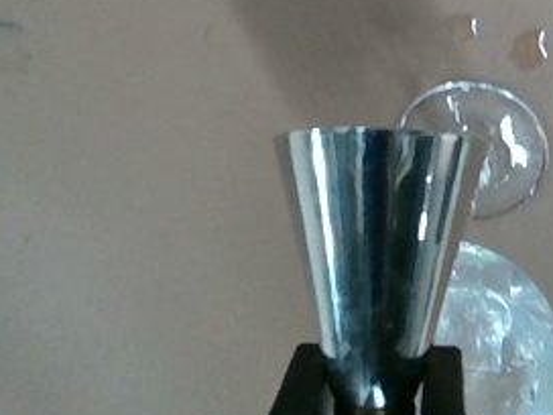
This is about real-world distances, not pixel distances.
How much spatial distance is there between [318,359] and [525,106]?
20.9cm

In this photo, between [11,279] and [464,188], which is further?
[11,279]

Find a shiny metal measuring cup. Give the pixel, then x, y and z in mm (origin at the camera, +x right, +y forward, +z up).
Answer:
[375,234], at (17, 135, -5)

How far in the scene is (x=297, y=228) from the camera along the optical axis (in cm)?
14.5

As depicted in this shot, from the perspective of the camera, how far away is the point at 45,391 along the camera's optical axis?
1.677 feet

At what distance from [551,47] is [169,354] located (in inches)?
10.82

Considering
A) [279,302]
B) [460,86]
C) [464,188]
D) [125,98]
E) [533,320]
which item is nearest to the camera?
[464,188]

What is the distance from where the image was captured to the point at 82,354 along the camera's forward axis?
48.6 cm

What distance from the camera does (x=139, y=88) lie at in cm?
37.9

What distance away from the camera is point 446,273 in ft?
0.462

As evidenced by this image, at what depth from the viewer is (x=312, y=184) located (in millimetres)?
138

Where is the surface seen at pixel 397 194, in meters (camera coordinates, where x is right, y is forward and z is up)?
(0.021, 0.133, 0.002)

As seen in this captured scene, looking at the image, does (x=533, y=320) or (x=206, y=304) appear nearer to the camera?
(x=533, y=320)

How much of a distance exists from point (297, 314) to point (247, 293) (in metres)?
0.029

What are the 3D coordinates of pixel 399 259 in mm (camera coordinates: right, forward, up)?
(21, 136, -9)

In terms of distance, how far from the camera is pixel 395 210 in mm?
134

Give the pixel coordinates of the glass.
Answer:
[505,344]

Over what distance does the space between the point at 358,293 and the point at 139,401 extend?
1.250 ft

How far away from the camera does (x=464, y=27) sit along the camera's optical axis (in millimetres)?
317
